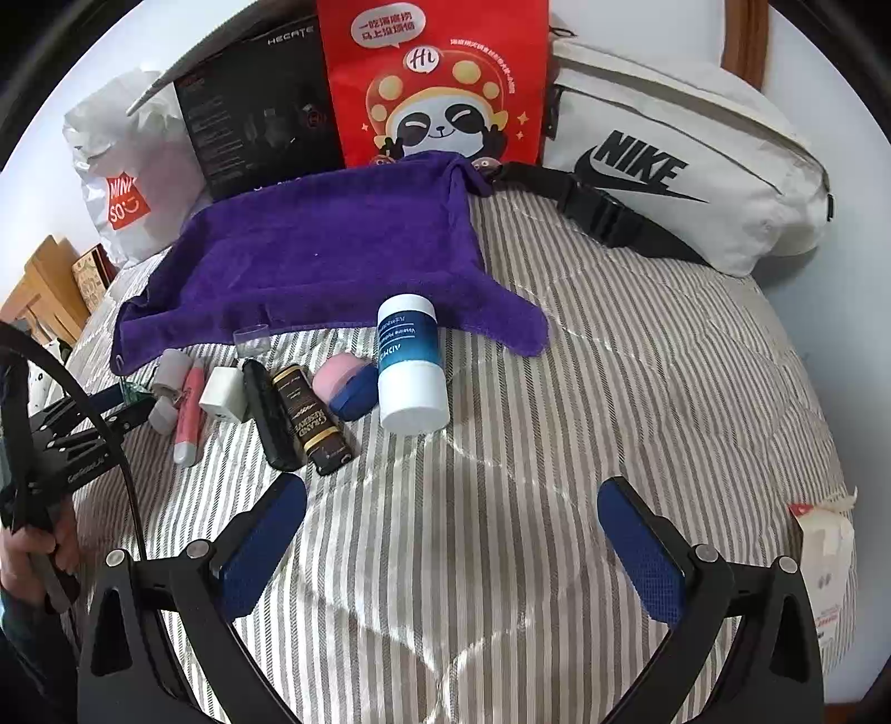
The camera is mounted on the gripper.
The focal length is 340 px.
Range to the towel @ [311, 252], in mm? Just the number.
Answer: 279
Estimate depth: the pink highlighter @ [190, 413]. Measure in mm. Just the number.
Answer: 186
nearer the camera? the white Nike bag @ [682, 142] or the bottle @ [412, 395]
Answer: bottle
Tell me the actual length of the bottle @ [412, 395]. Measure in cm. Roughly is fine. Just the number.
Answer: 8
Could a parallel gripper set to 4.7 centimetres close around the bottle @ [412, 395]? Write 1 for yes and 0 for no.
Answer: 1
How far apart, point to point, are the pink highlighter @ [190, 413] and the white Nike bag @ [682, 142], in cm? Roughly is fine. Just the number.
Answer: 46
